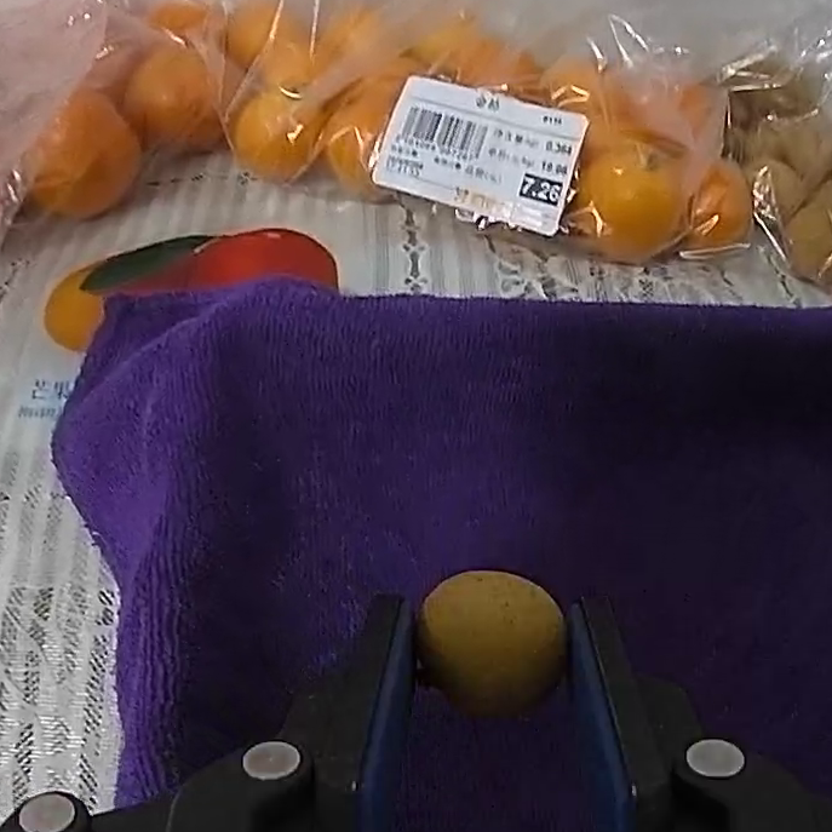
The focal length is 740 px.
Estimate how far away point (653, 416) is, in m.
0.170
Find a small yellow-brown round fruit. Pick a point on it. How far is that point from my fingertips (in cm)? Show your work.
Where the fingertips would meet: at (486, 621), depth ≈ 13.1 cm
Small yellow-brown round fruit: at (489, 641), depth ≈ 11.0 cm
Forward = object depth − fingertip depth = 11.0 − 13.1 = -2.1 cm
Right of the fingertips ≈ 0.0 cm
Down from the fingertips ≈ -0.2 cm
Distance = √(forward² + right² + down²) = √((-2.1)² + 0.0² + (-0.2)²) = 2.1 cm
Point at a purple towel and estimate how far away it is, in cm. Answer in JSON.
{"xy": [621, 463], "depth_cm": 17.0}
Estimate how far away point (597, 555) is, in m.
0.161
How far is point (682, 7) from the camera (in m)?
0.213
